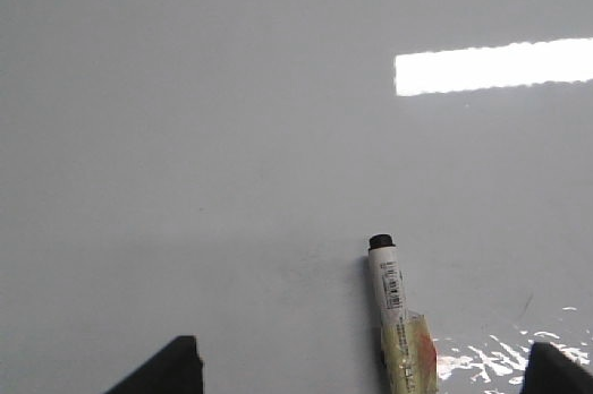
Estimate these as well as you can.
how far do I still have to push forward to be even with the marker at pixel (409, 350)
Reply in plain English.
The fingertips would draw even with the marker at pixel (409, 350) after a forward move of 0.162 m.
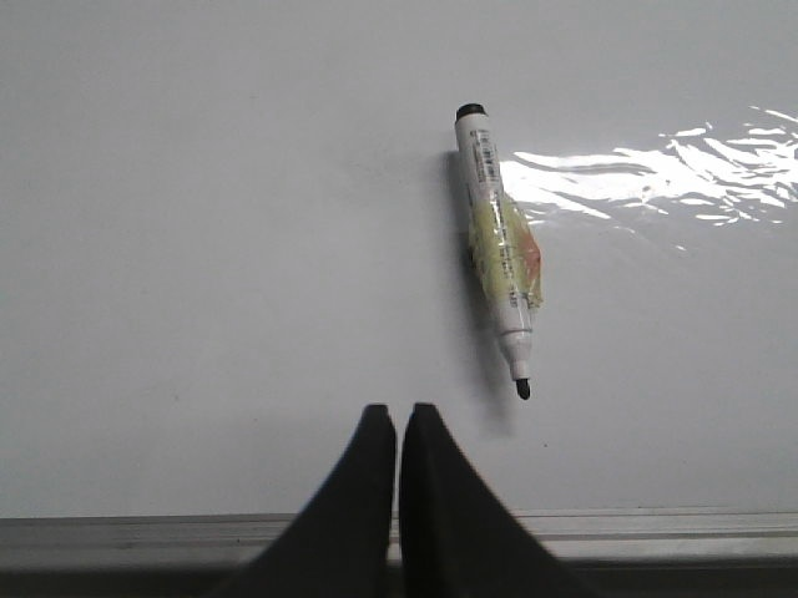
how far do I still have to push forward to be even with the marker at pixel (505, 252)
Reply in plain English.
The fingertips would draw even with the marker at pixel (505, 252) after a forward move of 0.137 m.
